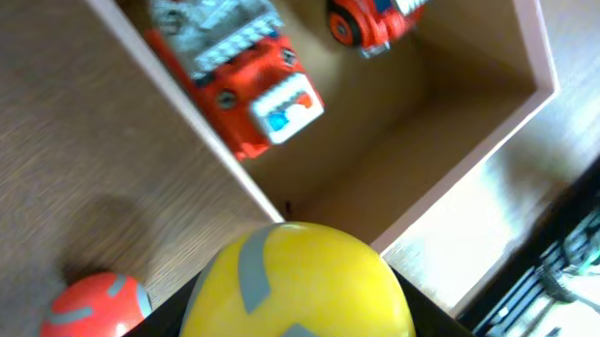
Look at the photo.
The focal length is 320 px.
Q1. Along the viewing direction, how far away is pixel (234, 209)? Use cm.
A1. Approximately 24.3 centimeters

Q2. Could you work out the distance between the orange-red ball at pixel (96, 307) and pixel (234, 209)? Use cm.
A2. Approximately 10.4 centimeters

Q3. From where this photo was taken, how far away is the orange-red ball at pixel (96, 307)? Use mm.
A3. Approximately 177 millimeters

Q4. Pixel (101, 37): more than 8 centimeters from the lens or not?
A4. Yes

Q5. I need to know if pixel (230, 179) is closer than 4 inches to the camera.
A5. No

